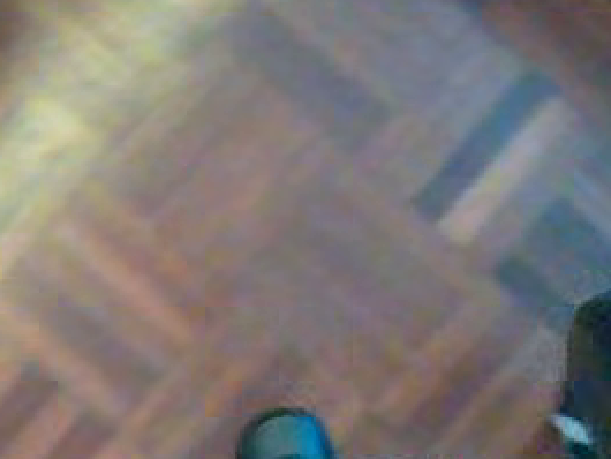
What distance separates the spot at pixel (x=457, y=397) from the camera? approx. 65.5 cm
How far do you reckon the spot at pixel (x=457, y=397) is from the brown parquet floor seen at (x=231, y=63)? approx. 27.7 cm
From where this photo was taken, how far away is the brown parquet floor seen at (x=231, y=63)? approx. 63.9 cm
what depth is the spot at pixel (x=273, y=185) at approx. 64.3 cm
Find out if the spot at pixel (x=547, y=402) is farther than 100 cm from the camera no
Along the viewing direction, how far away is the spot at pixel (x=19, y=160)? approx. 62.7 cm
